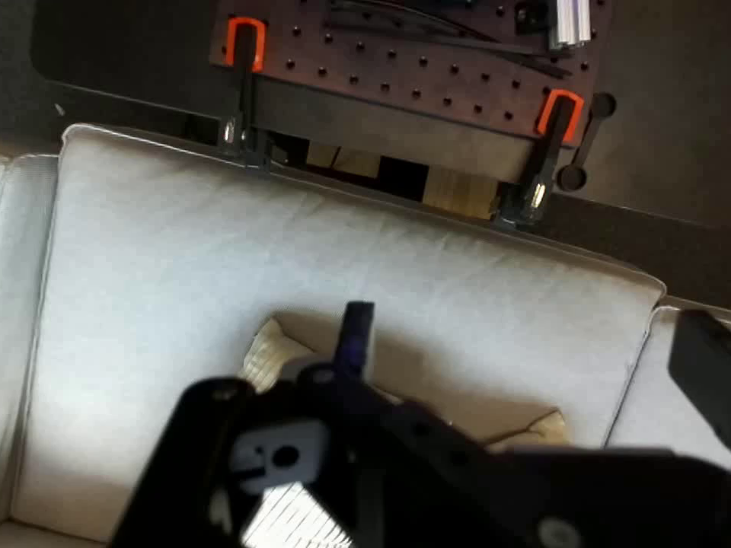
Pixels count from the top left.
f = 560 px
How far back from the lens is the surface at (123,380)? around 836 mm
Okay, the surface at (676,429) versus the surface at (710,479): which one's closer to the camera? the surface at (710,479)
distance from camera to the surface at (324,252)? around 810 mm
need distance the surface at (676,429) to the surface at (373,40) around 738 mm
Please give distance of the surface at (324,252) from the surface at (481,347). around 271 mm
